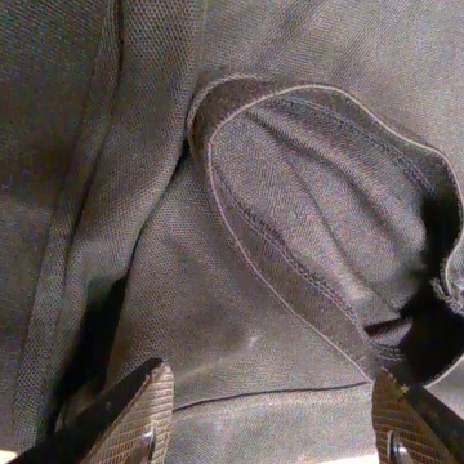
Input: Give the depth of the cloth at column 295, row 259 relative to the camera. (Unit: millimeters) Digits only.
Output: 149
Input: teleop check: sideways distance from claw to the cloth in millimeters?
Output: right: 8
